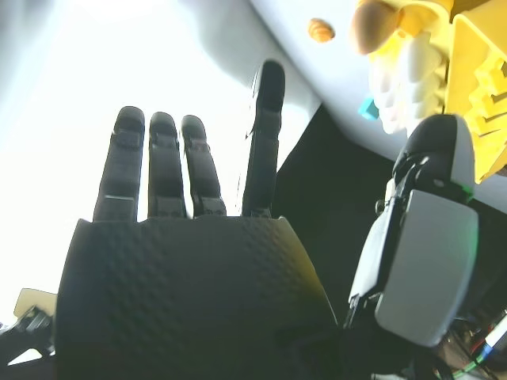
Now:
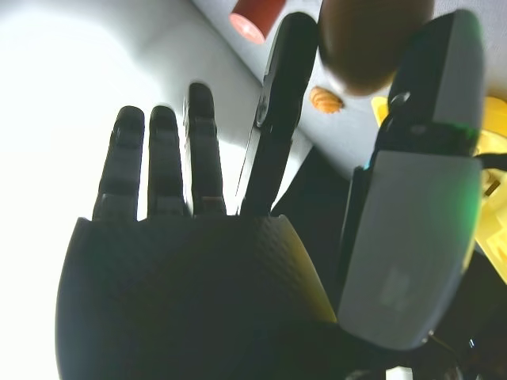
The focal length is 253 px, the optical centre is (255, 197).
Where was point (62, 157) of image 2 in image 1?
[110, 77]
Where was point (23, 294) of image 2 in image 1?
[75, 197]
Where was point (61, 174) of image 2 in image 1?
[108, 91]
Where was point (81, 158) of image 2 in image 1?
[123, 79]
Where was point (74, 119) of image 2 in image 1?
[119, 46]
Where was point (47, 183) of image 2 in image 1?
[97, 98]
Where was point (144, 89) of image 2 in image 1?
[172, 24]
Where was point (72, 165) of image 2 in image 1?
[117, 84]
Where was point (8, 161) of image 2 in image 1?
[71, 77]
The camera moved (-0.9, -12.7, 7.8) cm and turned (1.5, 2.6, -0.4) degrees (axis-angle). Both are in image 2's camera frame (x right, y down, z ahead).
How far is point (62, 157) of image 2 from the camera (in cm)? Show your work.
Match in image 1: (110, 77)
Lens distortion: too large to triangulate
Depth ≈ 28.6 cm
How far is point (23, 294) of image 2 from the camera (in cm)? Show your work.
Match in image 1: (75, 197)
Lens distortion: too large to triangulate
Depth ≈ 33.1 cm
